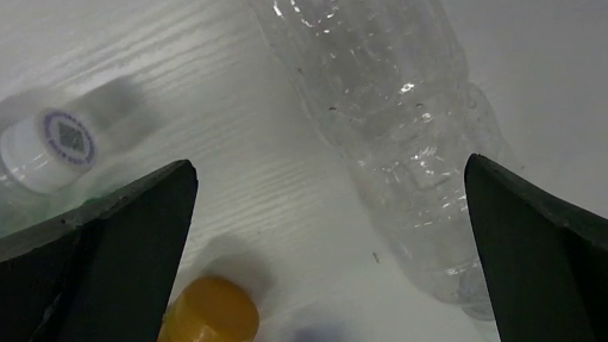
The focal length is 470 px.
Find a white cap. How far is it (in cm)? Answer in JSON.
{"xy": [49, 148], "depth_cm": 17.3}
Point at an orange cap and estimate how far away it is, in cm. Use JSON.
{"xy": [213, 318], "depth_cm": 20.6}
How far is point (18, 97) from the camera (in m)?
0.212
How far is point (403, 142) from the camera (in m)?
0.230
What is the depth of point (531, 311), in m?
0.098
